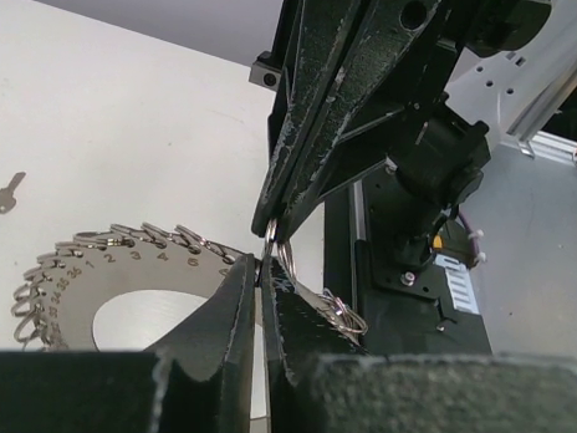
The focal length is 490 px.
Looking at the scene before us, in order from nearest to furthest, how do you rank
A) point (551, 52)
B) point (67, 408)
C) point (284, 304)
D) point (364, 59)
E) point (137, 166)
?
point (67, 408) → point (284, 304) → point (364, 59) → point (551, 52) → point (137, 166)

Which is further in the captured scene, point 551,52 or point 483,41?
point 551,52

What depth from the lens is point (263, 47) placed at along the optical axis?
2.407 feet

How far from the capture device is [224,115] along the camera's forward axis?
0.597 metres

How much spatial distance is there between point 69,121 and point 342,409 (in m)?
0.538

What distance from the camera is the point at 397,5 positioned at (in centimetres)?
15.3

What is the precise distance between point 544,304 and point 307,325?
0.531 m

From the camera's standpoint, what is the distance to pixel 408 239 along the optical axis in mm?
515

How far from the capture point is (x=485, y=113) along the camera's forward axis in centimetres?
44.4

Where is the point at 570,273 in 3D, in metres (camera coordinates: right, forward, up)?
(0.335, 0.596, -0.067)

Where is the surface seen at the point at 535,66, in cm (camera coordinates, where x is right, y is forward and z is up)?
(21.5, 43.3, 13.1)

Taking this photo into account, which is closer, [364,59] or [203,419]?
[203,419]

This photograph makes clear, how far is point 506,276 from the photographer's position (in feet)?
1.819

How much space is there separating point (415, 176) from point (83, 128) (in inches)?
13.48

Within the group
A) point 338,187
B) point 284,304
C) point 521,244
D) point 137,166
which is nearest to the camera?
point 284,304

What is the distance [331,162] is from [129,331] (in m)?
0.267

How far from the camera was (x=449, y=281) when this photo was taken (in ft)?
1.695

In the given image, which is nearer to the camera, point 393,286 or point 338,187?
point 338,187

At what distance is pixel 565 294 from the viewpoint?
22.20 inches

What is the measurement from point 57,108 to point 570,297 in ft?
1.987

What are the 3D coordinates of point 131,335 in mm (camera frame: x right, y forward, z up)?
(-120, 366, -90)

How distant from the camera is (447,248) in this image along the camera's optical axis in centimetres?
55.7

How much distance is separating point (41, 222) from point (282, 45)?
0.301 meters
